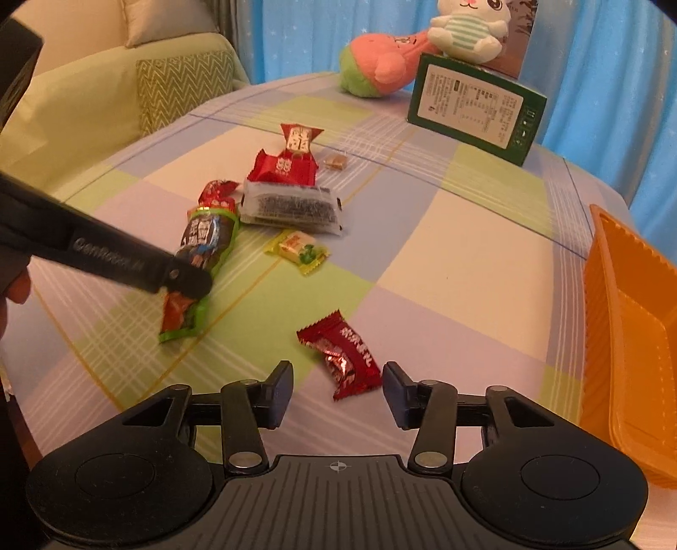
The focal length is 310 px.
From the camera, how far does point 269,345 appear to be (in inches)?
7.59

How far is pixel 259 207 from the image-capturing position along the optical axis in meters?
0.230

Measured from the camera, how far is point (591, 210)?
0.240 metres

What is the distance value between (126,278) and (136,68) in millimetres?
1296

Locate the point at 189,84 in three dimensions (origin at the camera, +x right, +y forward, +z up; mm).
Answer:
(-557, 913, 783)

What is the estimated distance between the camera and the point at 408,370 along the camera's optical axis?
0.624ft

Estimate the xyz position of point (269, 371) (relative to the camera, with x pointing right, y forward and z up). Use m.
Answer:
(-0.040, 0.181, -0.047)

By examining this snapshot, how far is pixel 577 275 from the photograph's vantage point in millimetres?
267

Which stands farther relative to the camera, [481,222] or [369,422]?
[481,222]

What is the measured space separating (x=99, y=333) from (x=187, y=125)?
36.7 cm

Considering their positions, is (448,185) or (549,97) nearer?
(448,185)

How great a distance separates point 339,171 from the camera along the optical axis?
1.086ft

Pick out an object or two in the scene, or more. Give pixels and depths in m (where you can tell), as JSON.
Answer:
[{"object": "orange ribbed tray", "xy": [626, 339]}, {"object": "dark red candy", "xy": [345, 360], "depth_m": 0.181}]

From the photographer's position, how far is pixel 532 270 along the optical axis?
0.861 ft

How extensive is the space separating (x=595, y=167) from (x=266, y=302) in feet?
2.683

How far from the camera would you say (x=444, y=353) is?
0.200 meters

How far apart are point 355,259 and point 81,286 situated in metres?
0.233

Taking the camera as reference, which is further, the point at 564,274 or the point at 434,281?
the point at 564,274
